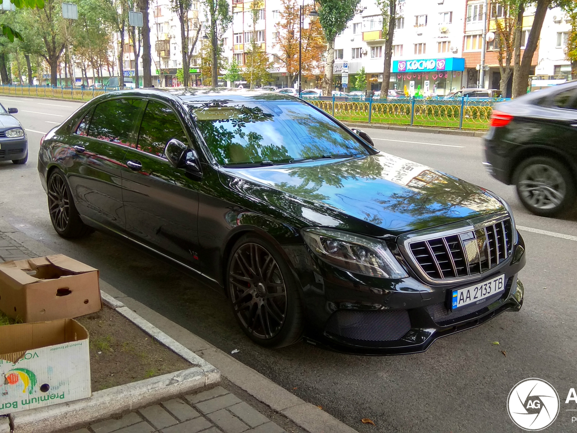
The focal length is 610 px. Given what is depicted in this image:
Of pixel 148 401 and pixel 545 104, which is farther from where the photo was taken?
pixel 545 104

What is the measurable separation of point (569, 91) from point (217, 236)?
498 centimetres

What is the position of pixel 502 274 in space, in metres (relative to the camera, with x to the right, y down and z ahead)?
(1.29, 0.35, 3.65)

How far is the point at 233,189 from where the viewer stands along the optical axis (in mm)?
3997

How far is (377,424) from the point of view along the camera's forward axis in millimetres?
3104

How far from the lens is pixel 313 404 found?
327cm

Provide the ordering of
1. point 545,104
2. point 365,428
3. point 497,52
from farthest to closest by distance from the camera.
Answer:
point 497,52 > point 545,104 > point 365,428

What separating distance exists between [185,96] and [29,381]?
2785 mm

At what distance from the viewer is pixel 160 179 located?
15.3ft

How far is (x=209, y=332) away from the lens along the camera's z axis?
168 inches

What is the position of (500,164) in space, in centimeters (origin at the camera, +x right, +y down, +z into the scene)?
(266, -65, 760)

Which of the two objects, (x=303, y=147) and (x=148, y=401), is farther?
(x=303, y=147)

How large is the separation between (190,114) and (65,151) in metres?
2.10

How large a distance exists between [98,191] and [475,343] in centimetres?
347

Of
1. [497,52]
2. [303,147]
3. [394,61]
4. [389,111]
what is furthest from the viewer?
[394,61]

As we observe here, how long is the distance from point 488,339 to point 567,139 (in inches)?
148

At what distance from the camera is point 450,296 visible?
11.0ft

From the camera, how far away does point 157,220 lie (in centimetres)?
476

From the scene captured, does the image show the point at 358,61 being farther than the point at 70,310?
Yes

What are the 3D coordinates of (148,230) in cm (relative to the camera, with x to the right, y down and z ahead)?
(-110, 11, 489)

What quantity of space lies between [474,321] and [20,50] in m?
81.1

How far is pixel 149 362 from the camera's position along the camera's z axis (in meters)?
3.41

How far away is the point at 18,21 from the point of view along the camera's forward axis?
200ft
